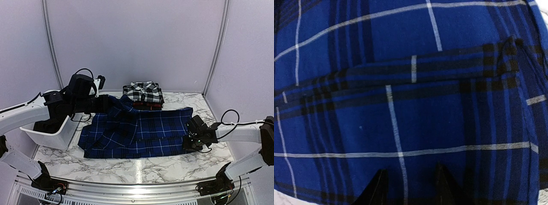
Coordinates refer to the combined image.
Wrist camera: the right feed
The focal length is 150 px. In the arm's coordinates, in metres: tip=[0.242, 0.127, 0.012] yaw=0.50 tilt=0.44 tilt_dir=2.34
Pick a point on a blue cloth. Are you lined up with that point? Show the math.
Blue cloth: pixel (411, 85)
Spot straight below the gripper: (408, 175)
Gap right in the picture ≈ 0.002 m
Gap up in the picture ≈ 0.062 m
Picture right, in the arm's axes = (cos(yaw), sin(yaw)) = (cos(0.50), sin(0.50)) = (0.878, 0.479)
Picture up, in the arm's axes = (-sin(yaw), cos(yaw)) = (-0.479, 0.878)
Move = gap right × picture right + gap up × picture up = 0.002 × (0.878, 0.479) + 0.062 × (-0.479, 0.878) = (-0.028, 0.055) m
New position = tip + move = (0.242, 0.127) + (-0.028, 0.055) = (0.214, 0.182) m
Distance to move = √((-0.028)² + 0.055²) = 0.062 m
Lined up (within 0.02 m)? 0.062 ≥ 0.02, so no
